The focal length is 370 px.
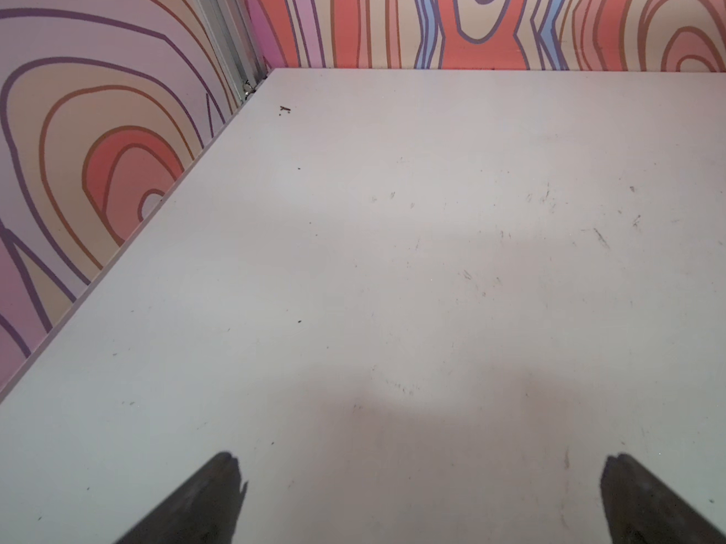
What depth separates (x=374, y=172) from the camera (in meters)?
0.278

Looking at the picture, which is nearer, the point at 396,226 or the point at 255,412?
the point at 255,412

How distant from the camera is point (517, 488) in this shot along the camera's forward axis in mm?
141

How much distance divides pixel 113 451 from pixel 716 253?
0.321 meters

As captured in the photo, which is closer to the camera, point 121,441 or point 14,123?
point 121,441

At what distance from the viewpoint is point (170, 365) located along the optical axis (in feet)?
0.679

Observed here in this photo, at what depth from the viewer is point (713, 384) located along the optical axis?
146 mm

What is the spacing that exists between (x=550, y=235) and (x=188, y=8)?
1.262ft

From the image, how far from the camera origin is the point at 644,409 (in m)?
0.147

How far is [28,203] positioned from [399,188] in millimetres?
243

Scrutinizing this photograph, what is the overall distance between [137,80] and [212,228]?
6.50 inches

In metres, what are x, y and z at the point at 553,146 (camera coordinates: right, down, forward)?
(0.146, -0.090, 0.264)

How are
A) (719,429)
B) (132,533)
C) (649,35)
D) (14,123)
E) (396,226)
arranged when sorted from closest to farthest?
(132,533) < (719,429) < (396,226) < (14,123) < (649,35)

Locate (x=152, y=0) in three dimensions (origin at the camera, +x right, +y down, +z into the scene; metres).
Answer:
(-0.176, -0.218, 0.341)

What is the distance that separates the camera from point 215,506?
92mm

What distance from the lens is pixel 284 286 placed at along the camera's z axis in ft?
0.739

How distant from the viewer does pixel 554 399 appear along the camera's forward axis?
0.157m

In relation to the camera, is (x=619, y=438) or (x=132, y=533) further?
(x=619, y=438)

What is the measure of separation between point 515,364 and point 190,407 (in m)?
0.156

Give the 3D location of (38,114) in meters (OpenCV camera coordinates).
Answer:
(-0.209, -0.097, 0.275)

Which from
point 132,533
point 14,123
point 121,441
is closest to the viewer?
point 132,533

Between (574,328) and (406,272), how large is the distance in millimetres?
94

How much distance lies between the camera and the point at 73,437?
0.632 feet
